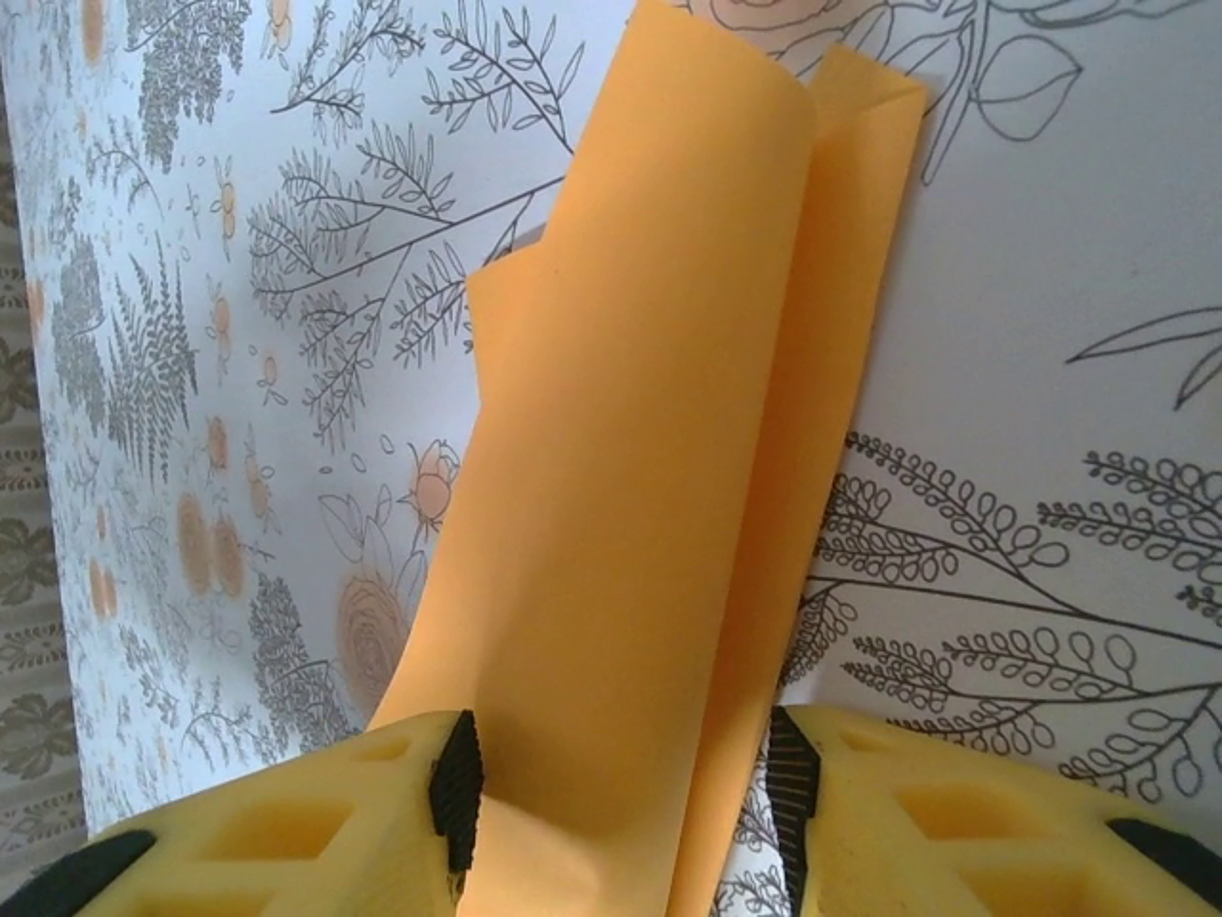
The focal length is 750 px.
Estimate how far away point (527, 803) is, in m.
0.099
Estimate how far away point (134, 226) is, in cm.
30.5
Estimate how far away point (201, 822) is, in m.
0.064
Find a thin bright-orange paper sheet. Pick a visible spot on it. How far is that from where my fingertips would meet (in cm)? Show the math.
Where the fingertips would meet: at (626, 742), depth: about 9.3 cm
Thin bright-orange paper sheet: at (673, 348), depth: about 8.5 cm
Forward = object depth - fingertip depth = 8.5 - 9.3 = -0.8 cm
Right of the fingertips: about 0.5 cm
Down from the fingertips: about -4.8 cm
Straight-line distance = sqrt(forward^2 + right^2 + down^2) = sqrt((-0.8)^2 + 0.5^2 + (-4.8)^2) = 4.9 cm
